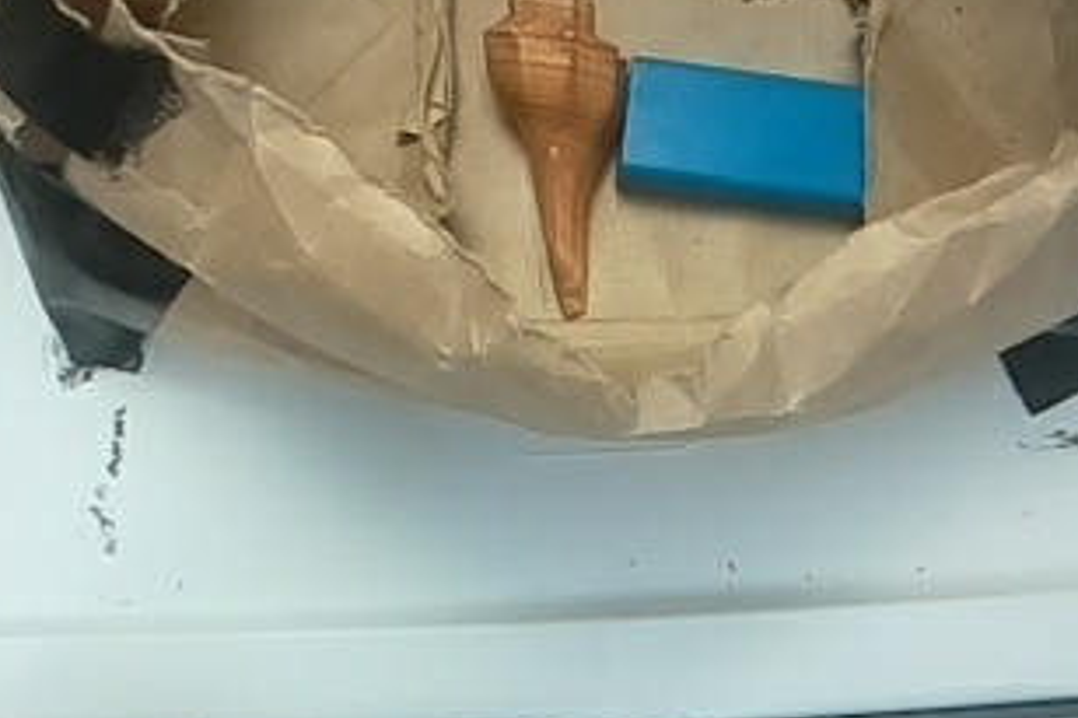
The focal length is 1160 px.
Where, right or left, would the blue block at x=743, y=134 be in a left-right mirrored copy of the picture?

left

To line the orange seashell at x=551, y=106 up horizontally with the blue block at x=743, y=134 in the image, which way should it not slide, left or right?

left

